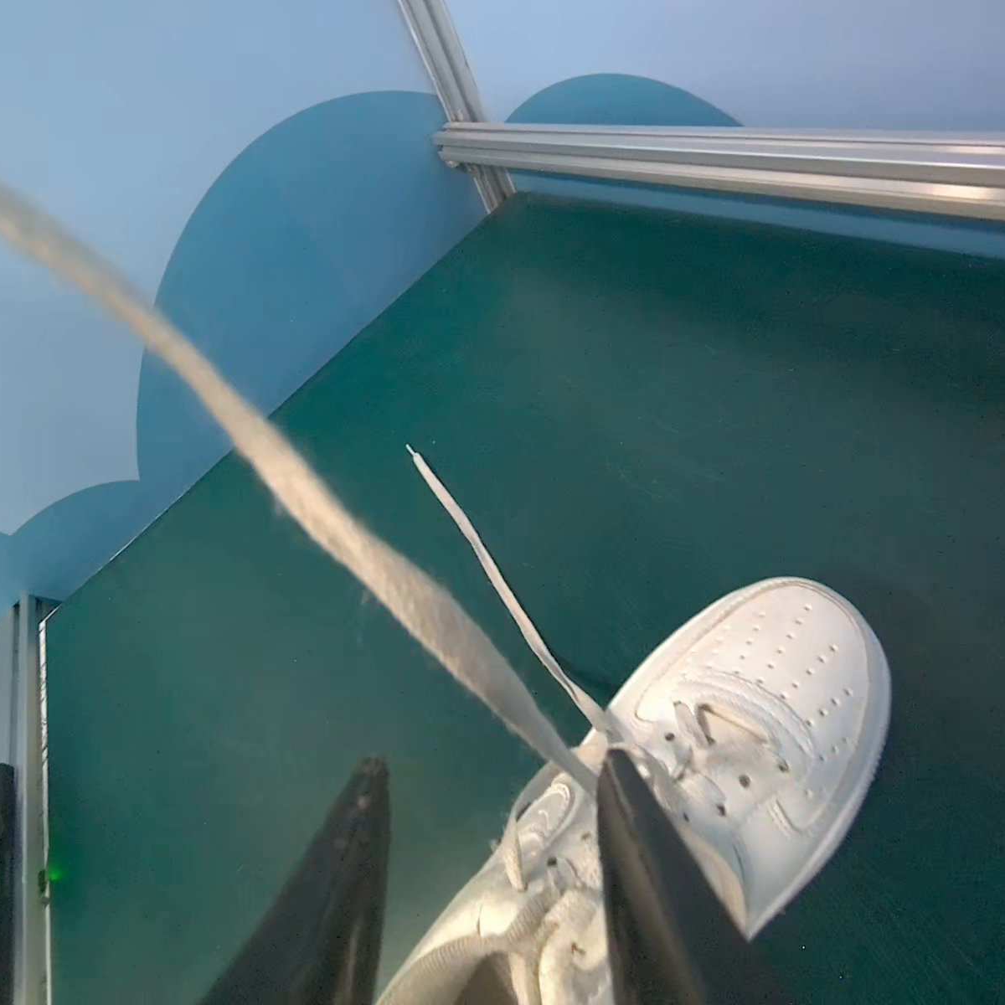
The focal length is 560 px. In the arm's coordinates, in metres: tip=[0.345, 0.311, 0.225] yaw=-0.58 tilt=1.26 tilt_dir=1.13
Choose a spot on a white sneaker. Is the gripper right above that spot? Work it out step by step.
White sneaker: at (748, 717)
Where the gripper would land: (671, 935)
Offset right in the image ~ 0.051 m
Offset up in the image ~ 0.051 m
Image right, in the arm's axes = (cos(yaw), sin(yaw)) = (cos(-0.58), sin(-0.58)) = (0.836, -0.548)
Image up, in the arm's axes = (-sin(yaw), cos(yaw)) = (0.548, 0.836)
Move = offset right * image right + offset up * image up = 0.051 * (0.836, -0.548) + 0.051 * (0.548, 0.836) = (0.071, 0.015) m
Goal = tip + move = (0.345, 0.311) + (0.071, 0.015) = (0.416, 0.326) m
Length of the move = sqrt(0.071**2 + 0.015**2) = 0.073 m
Lined up (within 0.02 m)? 0.073 >= 0.02, so no
